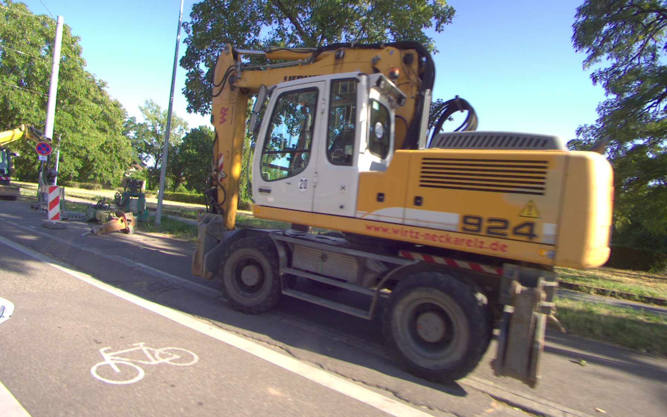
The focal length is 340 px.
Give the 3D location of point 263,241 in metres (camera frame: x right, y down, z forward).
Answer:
(-1.02, 0.33, 4.88)

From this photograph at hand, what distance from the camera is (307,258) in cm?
451

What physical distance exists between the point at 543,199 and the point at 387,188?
4.97ft

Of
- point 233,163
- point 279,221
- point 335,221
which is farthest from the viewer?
point 233,163

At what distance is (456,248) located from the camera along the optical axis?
3.48m

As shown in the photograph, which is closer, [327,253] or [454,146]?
[454,146]

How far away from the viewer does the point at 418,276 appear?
3.63m

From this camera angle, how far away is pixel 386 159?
4.63 metres

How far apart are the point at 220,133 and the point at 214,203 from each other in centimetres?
146

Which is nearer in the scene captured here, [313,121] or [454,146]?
[454,146]

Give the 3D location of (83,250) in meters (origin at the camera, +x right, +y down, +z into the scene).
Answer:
(-5.98, 0.74, 8.16)

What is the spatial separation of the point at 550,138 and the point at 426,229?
1.46m

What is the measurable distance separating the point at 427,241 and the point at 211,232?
3420 mm

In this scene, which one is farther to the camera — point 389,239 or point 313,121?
point 313,121

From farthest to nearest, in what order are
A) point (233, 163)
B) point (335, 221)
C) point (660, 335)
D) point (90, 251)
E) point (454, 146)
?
point (90, 251) > point (233, 163) > point (660, 335) > point (335, 221) > point (454, 146)

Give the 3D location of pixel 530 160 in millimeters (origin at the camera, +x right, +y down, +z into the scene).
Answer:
(1800, -508, 3149)

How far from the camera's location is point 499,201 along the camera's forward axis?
329cm

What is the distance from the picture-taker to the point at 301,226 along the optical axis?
4553 mm

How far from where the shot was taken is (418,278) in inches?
145

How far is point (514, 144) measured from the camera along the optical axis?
3.51 m

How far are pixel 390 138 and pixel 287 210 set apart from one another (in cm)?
172

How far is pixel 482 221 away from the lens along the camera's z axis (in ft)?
11.0

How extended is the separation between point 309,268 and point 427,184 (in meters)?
1.84
